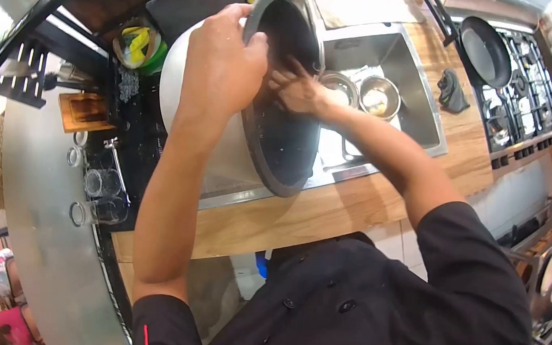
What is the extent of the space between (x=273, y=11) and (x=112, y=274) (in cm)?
92.3

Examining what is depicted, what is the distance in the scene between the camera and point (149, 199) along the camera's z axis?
251mm

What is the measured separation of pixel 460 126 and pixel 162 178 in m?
0.763

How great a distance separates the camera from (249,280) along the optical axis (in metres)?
1.408

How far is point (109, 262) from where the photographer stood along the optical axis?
617 mm

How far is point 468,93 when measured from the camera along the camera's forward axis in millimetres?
573

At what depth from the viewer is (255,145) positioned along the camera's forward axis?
30.4cm

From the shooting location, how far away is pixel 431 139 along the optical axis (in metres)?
0.621

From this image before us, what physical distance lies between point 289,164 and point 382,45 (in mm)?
525

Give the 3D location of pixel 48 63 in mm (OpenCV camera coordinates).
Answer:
(-633, -303, 422)

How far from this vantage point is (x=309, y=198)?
586 mm

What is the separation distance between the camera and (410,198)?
0.317 m

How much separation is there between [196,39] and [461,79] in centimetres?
78.2

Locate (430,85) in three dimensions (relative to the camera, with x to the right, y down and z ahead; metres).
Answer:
(0.449, -0.242, 0.581)

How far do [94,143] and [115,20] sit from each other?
37.5 centimetres

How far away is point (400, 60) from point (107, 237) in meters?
1.074

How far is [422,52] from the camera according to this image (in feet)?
1.914

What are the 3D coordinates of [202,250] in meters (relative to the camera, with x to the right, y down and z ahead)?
(-0.193, 0.209, 0.621)
